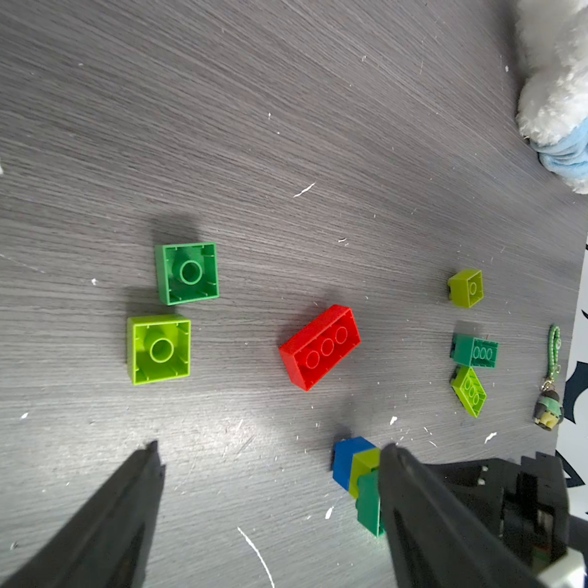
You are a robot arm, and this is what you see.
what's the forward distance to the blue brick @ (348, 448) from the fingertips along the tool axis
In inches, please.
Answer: Roughly 5.2 in ahead of the tips.
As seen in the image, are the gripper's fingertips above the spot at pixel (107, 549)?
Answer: Yes.
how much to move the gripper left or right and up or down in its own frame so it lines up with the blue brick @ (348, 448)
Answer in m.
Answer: The in-plane displacement from the gripper axis to the blue brick @ (348, 448) amounts to 0.074 m to the right and 0.160 m down.
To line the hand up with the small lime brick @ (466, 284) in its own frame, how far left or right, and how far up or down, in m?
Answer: It's 0.219 m to the right and 0.074 m down in the gripper's frame.
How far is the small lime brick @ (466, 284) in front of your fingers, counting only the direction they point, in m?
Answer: 0.253 m along the approach axis.
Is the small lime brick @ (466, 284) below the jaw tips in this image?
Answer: No.
